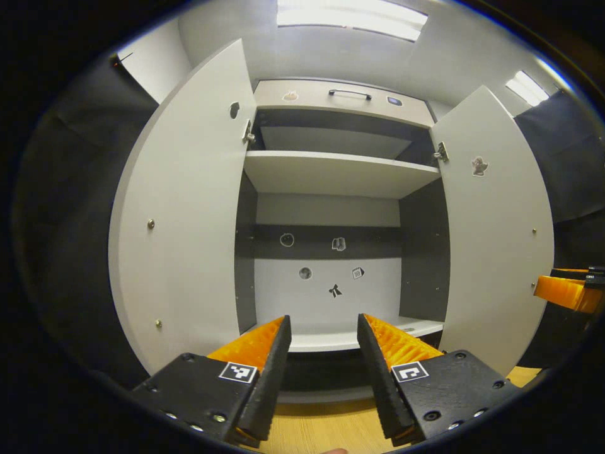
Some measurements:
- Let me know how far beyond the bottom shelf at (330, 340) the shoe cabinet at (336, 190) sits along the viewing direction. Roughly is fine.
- It's 21 cm deeper.
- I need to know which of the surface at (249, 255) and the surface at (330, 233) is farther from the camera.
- The surface at (330, 233) is further.
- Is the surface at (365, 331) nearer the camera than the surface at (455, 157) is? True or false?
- True.
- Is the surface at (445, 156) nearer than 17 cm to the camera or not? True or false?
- False.
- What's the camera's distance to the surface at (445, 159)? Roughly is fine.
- Looks like 33 cm.
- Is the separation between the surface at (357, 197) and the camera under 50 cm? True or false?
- False.
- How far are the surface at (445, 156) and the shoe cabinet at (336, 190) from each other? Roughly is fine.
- Best guess: 31 cm.
